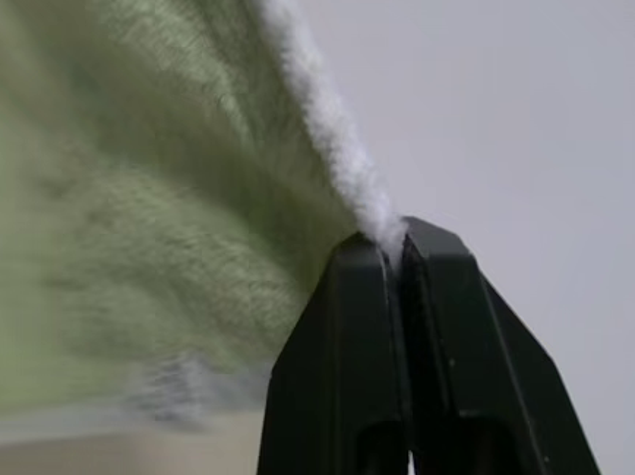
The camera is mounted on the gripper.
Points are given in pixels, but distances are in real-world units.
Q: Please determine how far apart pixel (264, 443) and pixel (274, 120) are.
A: 1.9 in.
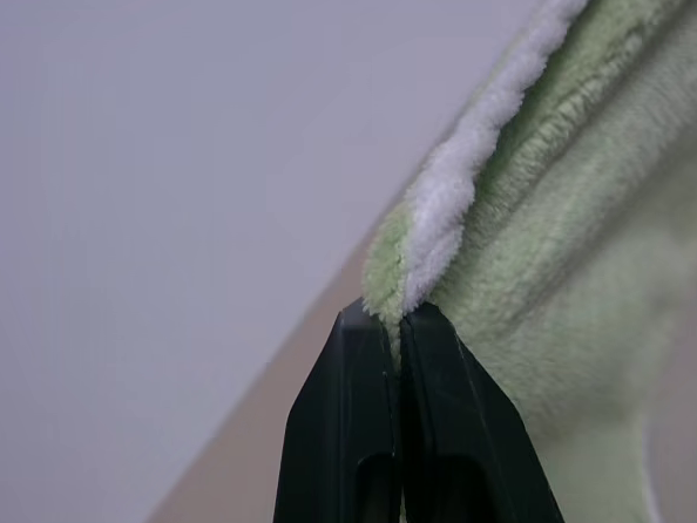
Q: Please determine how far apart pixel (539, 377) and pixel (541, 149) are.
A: 2.0 in.
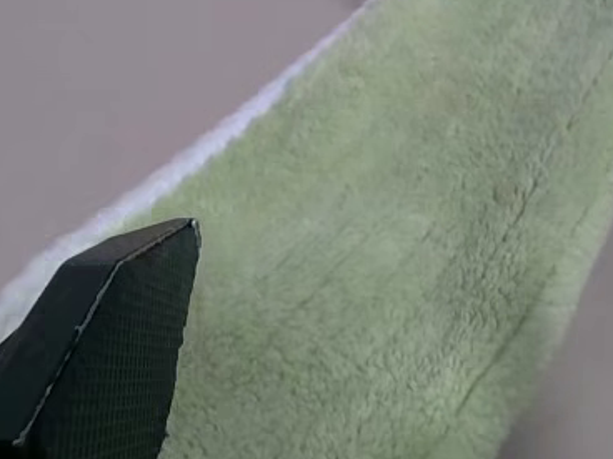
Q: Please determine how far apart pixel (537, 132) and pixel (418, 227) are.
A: 1.7 in.
